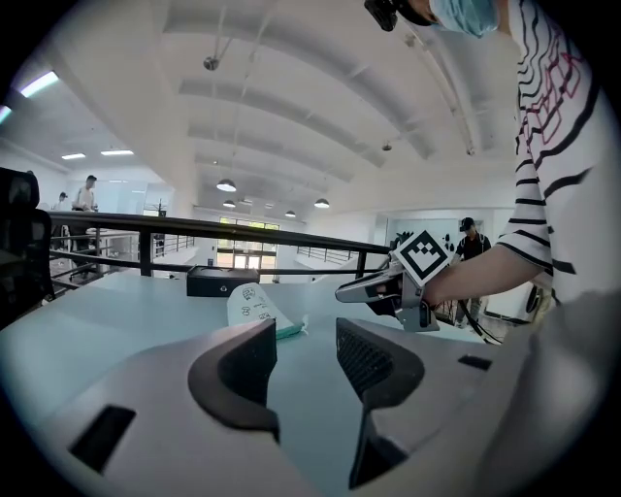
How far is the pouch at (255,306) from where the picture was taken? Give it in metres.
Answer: Close to 0.340 m.
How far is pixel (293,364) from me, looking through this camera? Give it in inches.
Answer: Somewhere near 9.2 in.
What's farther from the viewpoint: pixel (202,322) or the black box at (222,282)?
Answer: I think the black box at (222,282).
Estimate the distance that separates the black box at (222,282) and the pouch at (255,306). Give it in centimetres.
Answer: I get 19.5 cm.
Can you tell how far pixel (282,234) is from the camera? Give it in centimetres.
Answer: Estimated at 80.6 cm.
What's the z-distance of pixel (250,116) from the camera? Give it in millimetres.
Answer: Depth: 2739 mm.
